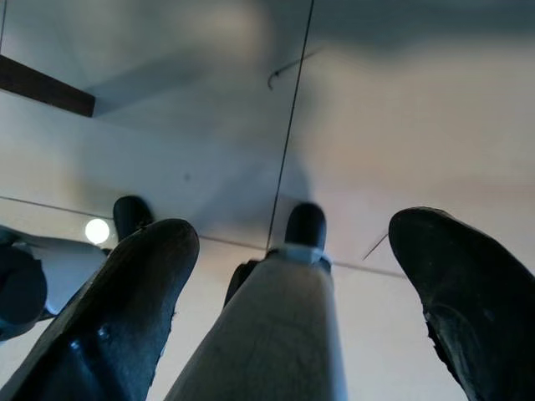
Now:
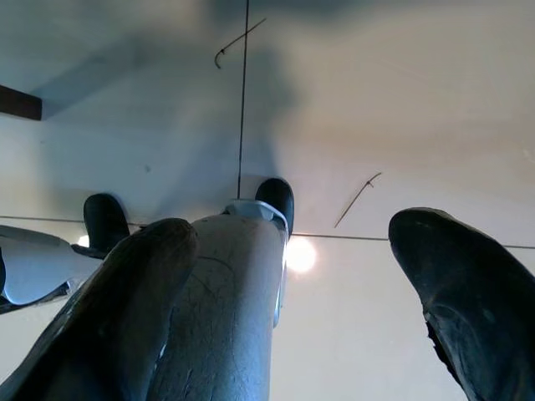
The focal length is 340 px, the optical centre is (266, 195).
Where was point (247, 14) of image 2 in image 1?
[305, 41]
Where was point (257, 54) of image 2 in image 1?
[310, 82]
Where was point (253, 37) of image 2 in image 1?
[308, 64]
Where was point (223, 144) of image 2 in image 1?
[264, 164]
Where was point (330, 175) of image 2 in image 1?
[365, 207]
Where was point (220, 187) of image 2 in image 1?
[255, 205]
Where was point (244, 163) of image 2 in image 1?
[282, 185]
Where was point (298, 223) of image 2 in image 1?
[328, 250]
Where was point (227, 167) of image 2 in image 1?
[265, 186]
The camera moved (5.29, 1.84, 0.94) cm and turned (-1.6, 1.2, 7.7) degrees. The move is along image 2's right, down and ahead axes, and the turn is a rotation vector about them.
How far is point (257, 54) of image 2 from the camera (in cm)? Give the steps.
Same point in image 1: (310, 82)
Lens distortion: small
With the camera's turn undone = (310, 82) rotated by (1.6, -1.2, -7.7) degrees = (287, 67)
Parallax in x = 287 - 257 = 30 px
Pixels from centre = 287 - 266 = 21 px
Depth = (focal length * move right - pixels from centre * move ahead) / parallax = (340 * 5.29 - 21 * 0.94) / 30 = (1798.6 - 19.74) / 30 = 1778.86 / 30 = 59.3 cm
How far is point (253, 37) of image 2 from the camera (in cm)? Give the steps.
Same point in image 1: (308, 64)
Lens distortion: small
With the camera's turn undone = (308, 64) rotated by (1.6, -1.2, -7.7) degrees = (283, 49)
Parallax in x = 283 - 253 = 30 px
Pixels from centre = 283 - 266 = 17 px
Depth = (focal length * move right - pixels from centre * move ahead) / parallax = (340 * 5.29 - 17 * 0.94) / 30 = (1798.6 - 15.98) / 30 = 1782.62 / 30 = 59.4 cm
